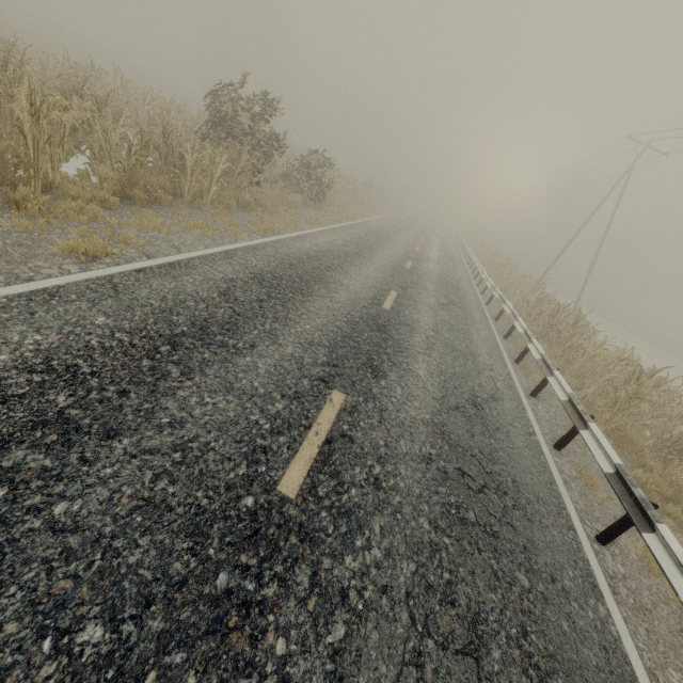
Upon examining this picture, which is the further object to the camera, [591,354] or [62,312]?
[591,354]

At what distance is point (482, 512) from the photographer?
151 inches

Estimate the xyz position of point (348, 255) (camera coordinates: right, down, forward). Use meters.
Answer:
(0.23, -2.79, 11.09)

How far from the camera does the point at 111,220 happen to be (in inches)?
254

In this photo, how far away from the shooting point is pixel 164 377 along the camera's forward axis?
3.45 metres

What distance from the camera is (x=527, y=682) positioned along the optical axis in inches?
100

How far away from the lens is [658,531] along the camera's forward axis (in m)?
3.76

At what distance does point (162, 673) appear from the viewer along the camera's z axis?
5.76 ft

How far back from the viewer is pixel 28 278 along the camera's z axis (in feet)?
13.6

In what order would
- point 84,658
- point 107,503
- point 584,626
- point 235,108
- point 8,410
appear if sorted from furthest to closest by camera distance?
point 235,108 > point 584,626 > point 8,410 > point 107,503 > point 84,658

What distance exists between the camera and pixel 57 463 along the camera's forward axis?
93.4 inches

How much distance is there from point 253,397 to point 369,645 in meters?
2.33

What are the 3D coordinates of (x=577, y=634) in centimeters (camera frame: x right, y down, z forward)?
(216, 267, 312)

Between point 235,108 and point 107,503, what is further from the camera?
point 235,108

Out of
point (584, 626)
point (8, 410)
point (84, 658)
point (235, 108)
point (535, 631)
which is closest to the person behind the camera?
point (84, 658)

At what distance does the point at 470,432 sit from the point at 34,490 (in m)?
4.93

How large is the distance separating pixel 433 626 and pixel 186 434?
247 centimetres

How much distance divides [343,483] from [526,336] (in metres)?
8.53

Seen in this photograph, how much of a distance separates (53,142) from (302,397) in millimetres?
6857

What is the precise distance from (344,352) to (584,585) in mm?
3969

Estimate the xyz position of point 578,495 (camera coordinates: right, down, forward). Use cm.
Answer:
(379, 246, 545)

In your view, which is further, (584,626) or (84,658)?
(584,626)
